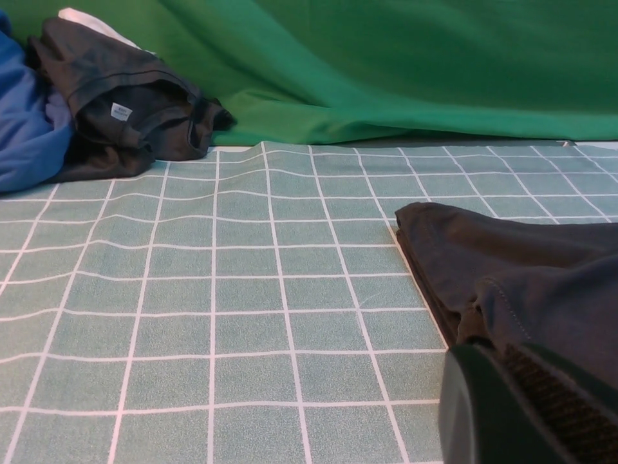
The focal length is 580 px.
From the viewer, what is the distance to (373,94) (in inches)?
25.41

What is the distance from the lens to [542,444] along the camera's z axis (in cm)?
8.6

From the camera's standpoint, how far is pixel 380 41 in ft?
2.051

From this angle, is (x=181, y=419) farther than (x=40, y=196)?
No

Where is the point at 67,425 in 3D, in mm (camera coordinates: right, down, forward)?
(-124, 99, 291)

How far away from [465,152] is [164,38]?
1.112 ft

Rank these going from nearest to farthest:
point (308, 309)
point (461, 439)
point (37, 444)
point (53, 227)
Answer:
point (461, 439), point (37, 444), point (308, 309), point (53, 227)

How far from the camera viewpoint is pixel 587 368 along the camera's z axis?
29.2cm

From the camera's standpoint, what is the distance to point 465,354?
0.360 ft

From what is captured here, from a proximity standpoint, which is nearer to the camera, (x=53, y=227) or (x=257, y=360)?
(x=257, y=360)

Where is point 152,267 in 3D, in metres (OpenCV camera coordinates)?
(-0.112, 0.026, 0.412)

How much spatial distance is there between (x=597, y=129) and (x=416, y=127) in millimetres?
206

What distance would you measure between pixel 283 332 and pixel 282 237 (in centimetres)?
11.2

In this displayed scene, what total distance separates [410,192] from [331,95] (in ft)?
0.527

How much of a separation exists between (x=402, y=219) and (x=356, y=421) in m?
0.194

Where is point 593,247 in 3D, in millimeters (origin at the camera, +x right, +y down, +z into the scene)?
(207, 11, 440)

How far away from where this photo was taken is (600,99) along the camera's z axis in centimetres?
67.2

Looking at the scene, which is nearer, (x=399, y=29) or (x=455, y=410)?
(x=455, y=410)

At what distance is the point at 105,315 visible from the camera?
364mm

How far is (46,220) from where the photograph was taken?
17.99 inches

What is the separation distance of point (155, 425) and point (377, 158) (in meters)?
0.377

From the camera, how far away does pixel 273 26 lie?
0.611m

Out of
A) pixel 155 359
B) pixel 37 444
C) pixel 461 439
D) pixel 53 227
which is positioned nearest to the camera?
pixel 461 439
